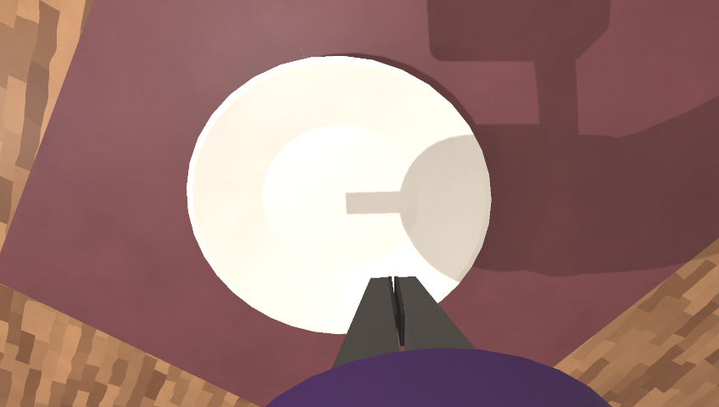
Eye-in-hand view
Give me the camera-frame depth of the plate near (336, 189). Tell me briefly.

It's 21.5cm away.

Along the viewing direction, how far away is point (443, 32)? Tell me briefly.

Close to 18.5cm.

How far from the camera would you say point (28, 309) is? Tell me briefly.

About 26.0cm from the camera.

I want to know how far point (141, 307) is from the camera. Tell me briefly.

I'd say 25.7cm.

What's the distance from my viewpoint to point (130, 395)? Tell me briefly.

Close to 29.3cm.

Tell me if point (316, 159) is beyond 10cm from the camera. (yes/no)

yes

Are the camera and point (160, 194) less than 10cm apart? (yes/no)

no

